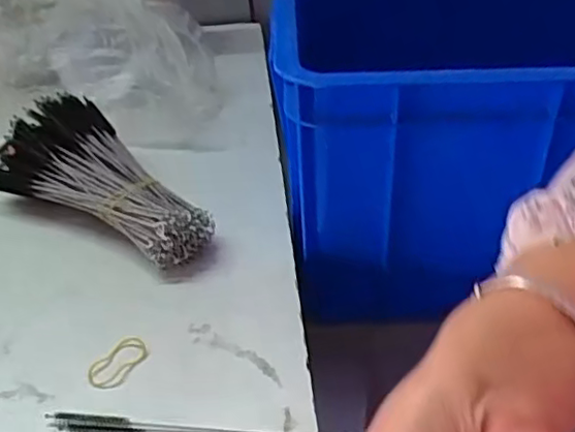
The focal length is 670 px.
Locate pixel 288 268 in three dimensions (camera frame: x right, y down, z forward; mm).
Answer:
(1, 41, 530)

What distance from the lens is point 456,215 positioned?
51.9 centimetres

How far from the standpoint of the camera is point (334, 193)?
512mm

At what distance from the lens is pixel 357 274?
0.56 meters

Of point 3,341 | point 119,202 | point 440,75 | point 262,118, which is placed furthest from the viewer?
point 262,118

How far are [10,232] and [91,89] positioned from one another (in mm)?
165

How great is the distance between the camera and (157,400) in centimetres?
43.8

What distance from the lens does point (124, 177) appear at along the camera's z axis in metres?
0.56

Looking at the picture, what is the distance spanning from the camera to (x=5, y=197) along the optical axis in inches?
23.92

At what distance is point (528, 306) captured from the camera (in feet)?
0.87

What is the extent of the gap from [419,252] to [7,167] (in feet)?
1.19

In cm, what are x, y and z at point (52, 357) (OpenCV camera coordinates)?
(-16.4, 9.8, 47.1)

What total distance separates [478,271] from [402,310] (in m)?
0.07

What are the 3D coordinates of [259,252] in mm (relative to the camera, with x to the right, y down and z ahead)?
(-23, 30, 551)

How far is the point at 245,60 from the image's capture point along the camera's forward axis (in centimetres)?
81.5

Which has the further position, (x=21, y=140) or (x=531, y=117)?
(x=21, y=140)

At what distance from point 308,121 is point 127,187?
176mm

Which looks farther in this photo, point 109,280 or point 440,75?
point 109,280

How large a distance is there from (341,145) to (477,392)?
0.27 metres

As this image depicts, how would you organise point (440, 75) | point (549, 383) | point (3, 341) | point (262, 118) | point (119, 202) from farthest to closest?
1. point (262, 118)
2. point (119, 202)
3. point (3, 341)
4. point (440, 75)
5. point (549, 383)

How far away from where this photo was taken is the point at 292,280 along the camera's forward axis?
52.0 centimetres

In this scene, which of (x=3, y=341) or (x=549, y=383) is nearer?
(x=549, y=383)

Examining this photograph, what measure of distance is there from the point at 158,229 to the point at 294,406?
174 mm
